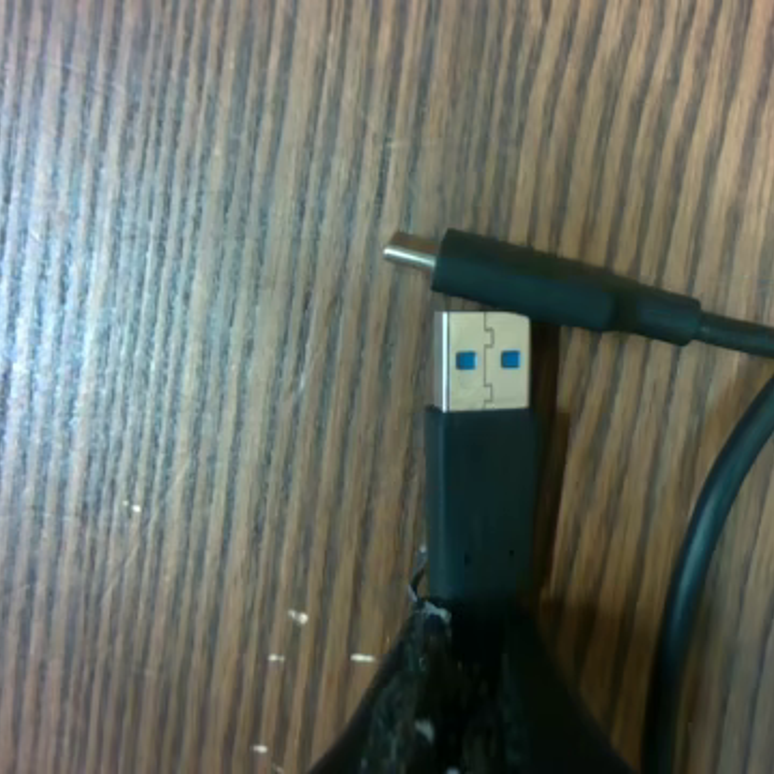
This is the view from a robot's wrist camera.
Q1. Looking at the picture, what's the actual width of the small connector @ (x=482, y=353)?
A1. 0.012 meters

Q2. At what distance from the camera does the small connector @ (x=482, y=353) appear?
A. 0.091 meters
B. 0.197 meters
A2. A

